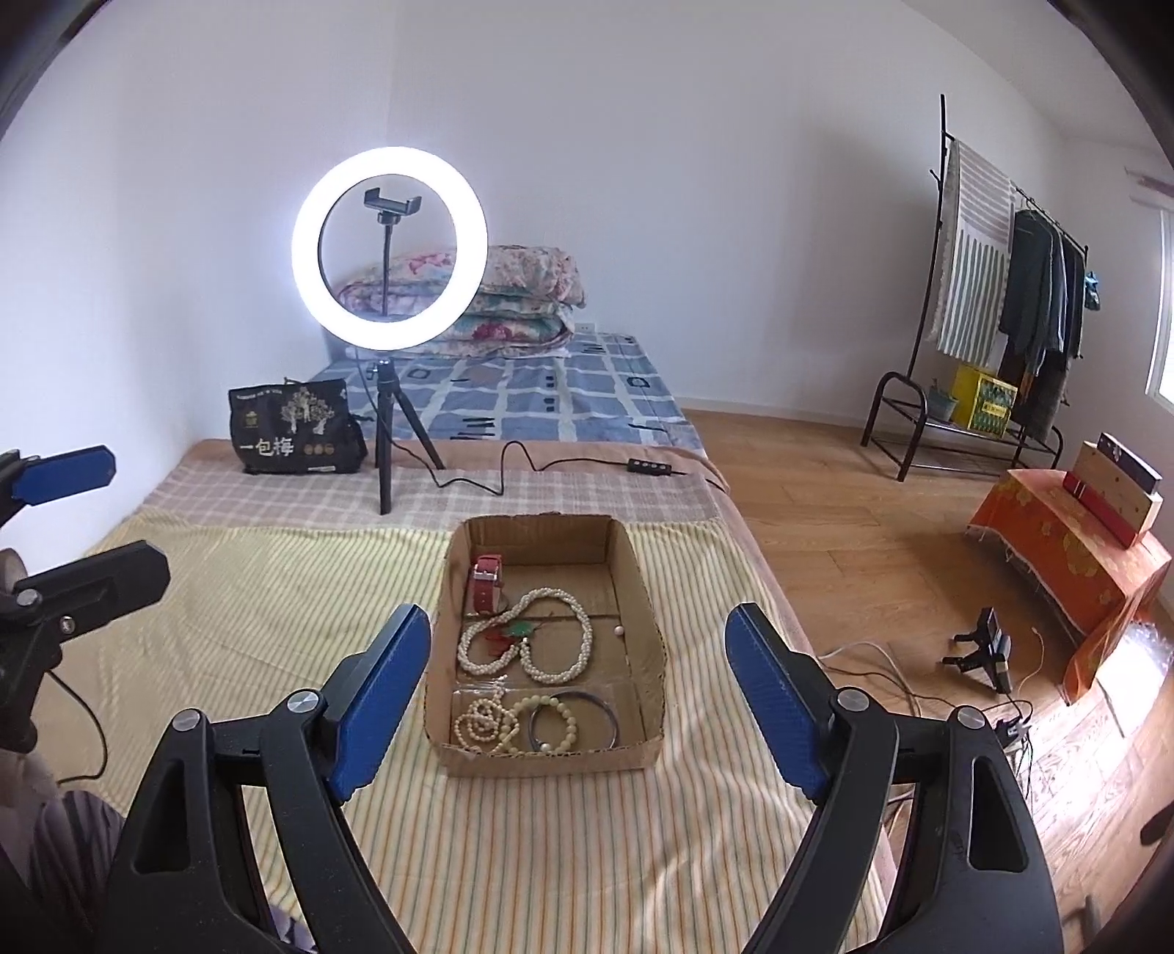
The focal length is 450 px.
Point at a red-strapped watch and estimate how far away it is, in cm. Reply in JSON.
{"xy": [486, 571], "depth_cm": 39.1}
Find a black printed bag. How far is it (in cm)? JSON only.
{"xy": [287, 428], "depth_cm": 59.5}
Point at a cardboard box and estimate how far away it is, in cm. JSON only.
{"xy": [580, 555], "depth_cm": 48.5}
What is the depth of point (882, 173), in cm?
126.6
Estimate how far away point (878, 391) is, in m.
1.607
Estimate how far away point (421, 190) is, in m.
0.413
